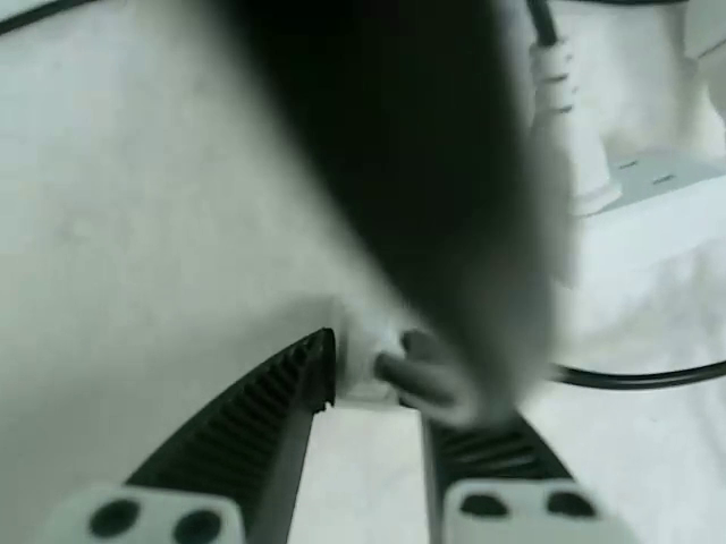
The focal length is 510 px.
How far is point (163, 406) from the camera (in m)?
0.134
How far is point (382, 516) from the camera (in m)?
0.140
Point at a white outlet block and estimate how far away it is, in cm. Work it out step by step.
Pixel: (669, 210)
Endpoints: (623, 159), (657, 262)
Apparent size = √((657 - 623)² + (262 - 159)²) = 108 px
True size ≈ 3.0 cm
Depth = focal length · true size / apparent size = 510 · 3.0 / 108 = 14.2 cm
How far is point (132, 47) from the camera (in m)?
0.133
